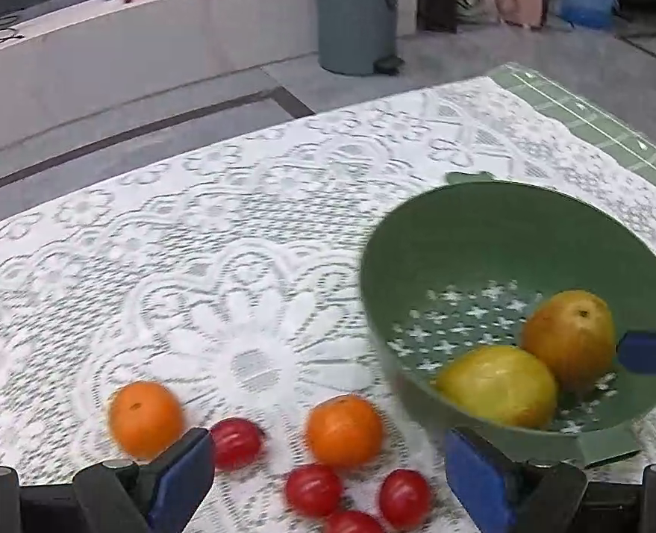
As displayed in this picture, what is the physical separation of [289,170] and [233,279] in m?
0.152

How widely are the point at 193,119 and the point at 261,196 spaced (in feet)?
3.699

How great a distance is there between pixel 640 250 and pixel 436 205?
0.461 feet

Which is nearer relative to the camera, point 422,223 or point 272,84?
point 422,223

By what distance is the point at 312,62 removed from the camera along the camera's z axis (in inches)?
70.17

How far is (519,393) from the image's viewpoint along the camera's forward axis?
0.273 meters

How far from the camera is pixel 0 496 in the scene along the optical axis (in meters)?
0.079

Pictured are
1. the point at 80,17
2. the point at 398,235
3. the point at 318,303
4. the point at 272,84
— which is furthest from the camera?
the point at 272,84

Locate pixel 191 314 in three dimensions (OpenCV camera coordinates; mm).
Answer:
(-99, 34, 397)

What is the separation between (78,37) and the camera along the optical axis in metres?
1.405

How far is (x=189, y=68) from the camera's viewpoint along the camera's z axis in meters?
1.650

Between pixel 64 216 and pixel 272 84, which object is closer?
pixel 64 216

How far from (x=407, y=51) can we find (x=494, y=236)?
1640mm

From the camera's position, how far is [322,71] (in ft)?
5.649

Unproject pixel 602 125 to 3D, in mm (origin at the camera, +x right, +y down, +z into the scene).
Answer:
(335, -177, 610)

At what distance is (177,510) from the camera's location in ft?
0.369

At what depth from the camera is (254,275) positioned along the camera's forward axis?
42.6 centimetres

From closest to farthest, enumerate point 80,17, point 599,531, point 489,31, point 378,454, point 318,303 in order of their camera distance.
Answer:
point 599,531 → point 378,454 → point 318,303 → point 80,17 → point 489,31

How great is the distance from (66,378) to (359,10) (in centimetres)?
148.6

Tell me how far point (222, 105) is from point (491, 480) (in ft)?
5.221

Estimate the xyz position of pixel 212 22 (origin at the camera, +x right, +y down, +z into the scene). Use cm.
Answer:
(-35.4, -76.0, 158.6)

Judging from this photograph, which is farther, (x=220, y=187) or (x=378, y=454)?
(x=220, y=187)

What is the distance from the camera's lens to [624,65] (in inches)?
73.88
